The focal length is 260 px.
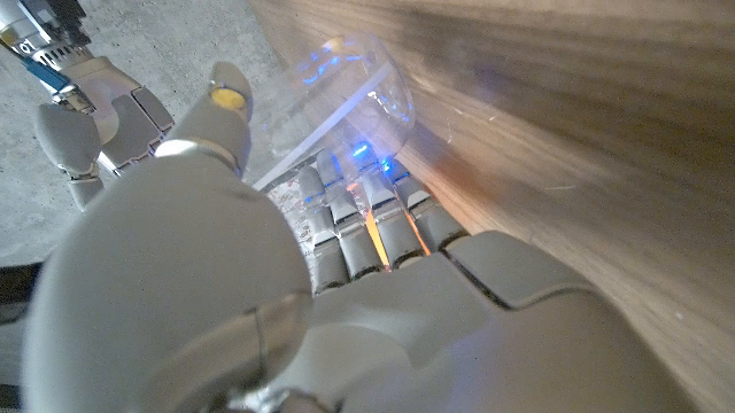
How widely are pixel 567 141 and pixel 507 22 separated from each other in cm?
4.6

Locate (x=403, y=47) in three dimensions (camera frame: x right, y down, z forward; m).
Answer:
(0.026, -0.094, 0.159)

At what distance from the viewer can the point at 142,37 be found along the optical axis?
2.204ft

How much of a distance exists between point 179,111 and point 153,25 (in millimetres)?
205

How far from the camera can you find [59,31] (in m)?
0.218

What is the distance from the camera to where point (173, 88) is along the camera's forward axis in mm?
759

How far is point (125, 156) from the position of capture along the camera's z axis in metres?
0.286

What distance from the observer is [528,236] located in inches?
5.73

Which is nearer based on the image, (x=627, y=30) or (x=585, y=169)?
(x=627, y=30)

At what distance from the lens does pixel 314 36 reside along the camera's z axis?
31.7 cm

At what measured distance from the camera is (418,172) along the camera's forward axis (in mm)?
244

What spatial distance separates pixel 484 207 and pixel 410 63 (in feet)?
0.320

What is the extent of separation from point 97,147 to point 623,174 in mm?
379

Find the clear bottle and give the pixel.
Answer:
(346, 92)

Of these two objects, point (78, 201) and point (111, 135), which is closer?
point (78, 201)

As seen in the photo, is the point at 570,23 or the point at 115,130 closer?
the point at 570,23

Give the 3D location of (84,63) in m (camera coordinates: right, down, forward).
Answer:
(-0.271, -0.134, 0.252)

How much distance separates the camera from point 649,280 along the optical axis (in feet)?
0.314
